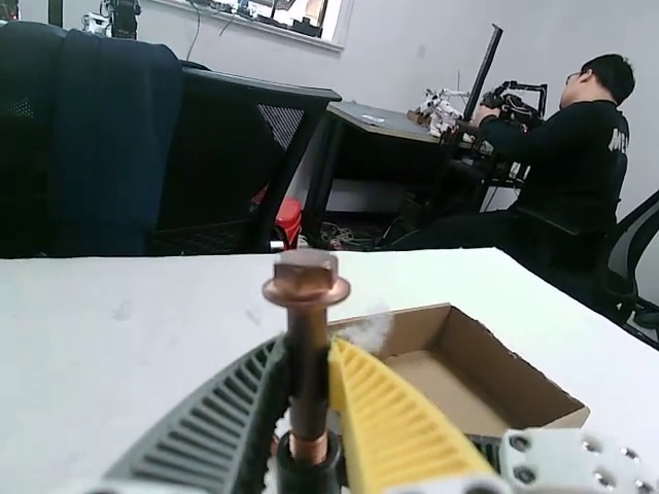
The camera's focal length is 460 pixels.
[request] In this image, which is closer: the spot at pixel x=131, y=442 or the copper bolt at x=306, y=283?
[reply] the copper bolt at x=306, y=283
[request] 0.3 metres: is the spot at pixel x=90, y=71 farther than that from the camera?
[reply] yep
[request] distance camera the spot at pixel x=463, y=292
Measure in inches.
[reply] 23.1 inches
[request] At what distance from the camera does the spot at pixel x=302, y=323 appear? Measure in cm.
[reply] 11.2 centimetres
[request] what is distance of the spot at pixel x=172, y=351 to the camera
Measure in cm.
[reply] 36.1 centimetres
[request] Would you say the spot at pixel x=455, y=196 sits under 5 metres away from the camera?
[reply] yep
